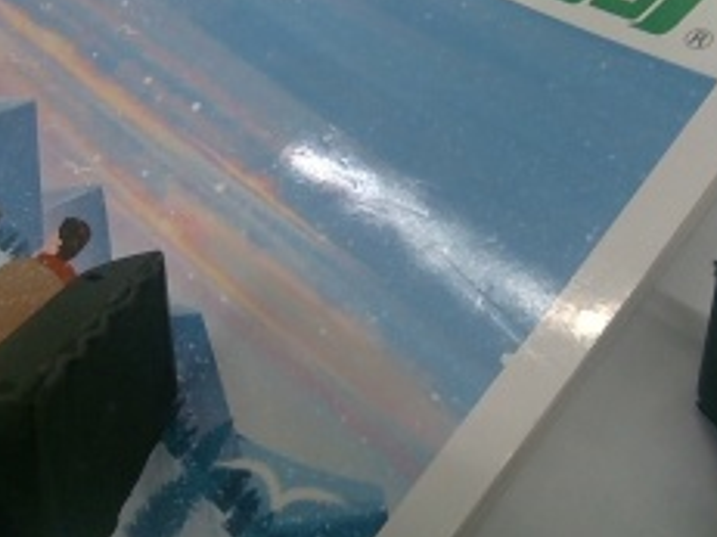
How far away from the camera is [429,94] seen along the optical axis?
123 mm

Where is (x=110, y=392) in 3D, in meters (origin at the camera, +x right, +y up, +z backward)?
(-0.027, -0.014, -0.076)

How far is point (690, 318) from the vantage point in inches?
4.17

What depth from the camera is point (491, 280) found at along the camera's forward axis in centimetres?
10.5

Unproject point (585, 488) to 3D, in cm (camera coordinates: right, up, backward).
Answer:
(3.4, -3.3, -10.0)

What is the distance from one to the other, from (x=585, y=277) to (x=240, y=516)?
63 millimetres

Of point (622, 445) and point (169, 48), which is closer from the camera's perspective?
point (622, 445)

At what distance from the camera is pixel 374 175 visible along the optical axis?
12.0 cm

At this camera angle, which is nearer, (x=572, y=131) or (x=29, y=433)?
(x=29, y=433)

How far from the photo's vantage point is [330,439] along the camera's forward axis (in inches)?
4.06

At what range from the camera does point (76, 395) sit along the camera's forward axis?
6.8 cm

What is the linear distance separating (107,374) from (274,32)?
90mm

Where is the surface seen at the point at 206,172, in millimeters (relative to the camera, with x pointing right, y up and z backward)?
(-29, 19, -131)

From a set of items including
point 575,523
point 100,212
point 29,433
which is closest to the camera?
point 29,433

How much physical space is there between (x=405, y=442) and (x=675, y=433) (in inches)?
1.60

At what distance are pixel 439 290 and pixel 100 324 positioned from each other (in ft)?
0.172

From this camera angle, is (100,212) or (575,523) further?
(100,212)

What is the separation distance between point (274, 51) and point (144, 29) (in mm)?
35

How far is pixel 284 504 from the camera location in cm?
10.1

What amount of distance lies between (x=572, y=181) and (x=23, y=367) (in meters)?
0.083

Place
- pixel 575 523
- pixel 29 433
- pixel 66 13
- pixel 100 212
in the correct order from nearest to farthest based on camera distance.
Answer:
1. pixel 29 433
2. pixel 575 523
3. pixel 100 212
4. pixel 66 13

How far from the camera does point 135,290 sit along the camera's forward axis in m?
0.084

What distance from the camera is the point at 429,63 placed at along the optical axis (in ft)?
0.414
